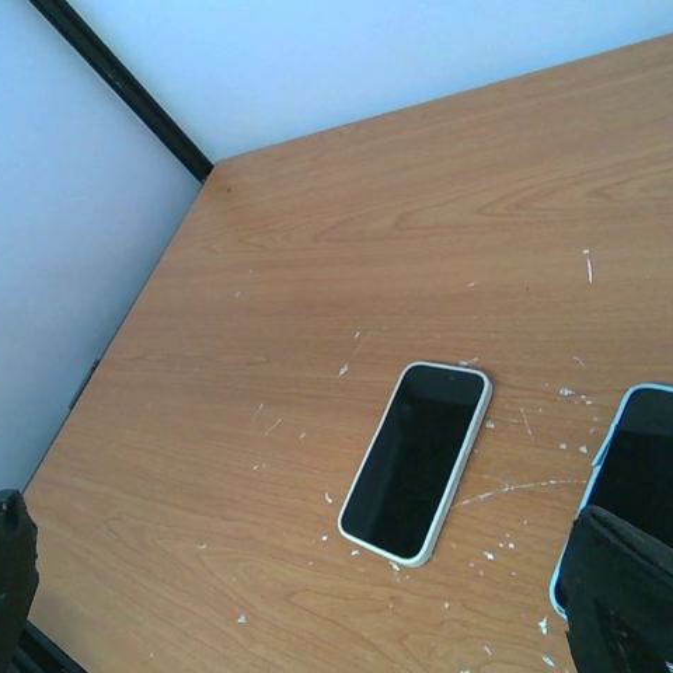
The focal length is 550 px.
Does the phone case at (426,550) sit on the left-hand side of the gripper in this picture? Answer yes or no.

No.

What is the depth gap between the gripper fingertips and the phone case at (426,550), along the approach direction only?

0.187 metres.

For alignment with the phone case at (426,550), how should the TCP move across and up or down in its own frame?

0.084 metres right, 0.223 metres down.

